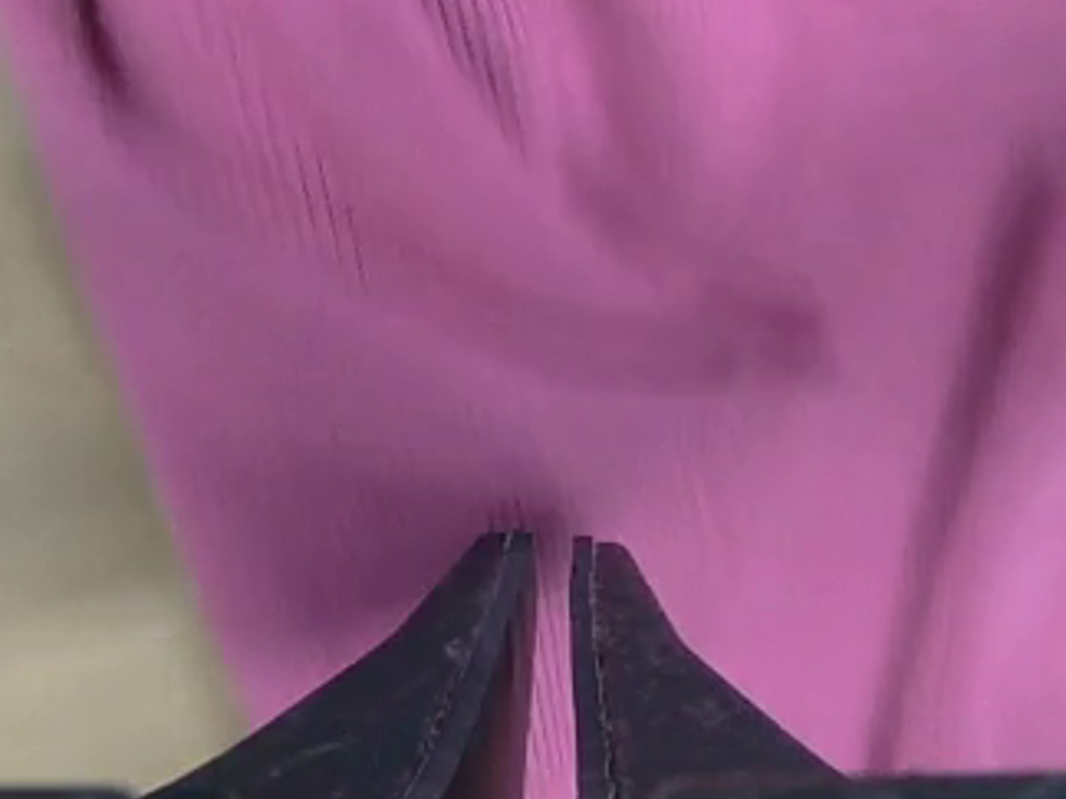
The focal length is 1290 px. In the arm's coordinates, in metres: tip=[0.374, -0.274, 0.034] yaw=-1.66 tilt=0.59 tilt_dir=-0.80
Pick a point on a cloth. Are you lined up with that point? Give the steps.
Cloth: pixel (735, 96)
Going straight down, the gripper lands at: (516, 514)
Gap right in the picture ≈ 0.027 m
Gap up in the picture ≈ 0.050 m
Picture right, in the arm's axes = (cos(yaw), sin(yaw)) = (cos(-1.66), sin(-1.66)) = (-0.089, -0.996)
Picture up, in the arm's axes = (-sin(yaw), cos(yaw)) = (0.996, -0.089)
Move = gap right · picture right + gap up · picture up = 0.027 · (-0.089, -0.996) + 0.050 · (0.996, -0.089) = (0.047, -0.031) m
New position = tip + move = (0.374, -0.274) + (0.047, -0.031) = (0.421, -0.305) m
Distance to move = √(0.047² + (-0.031)²) = 0.056 m
Lined up (within 0.02 m)? 0.056 ≥ 0.02, so no
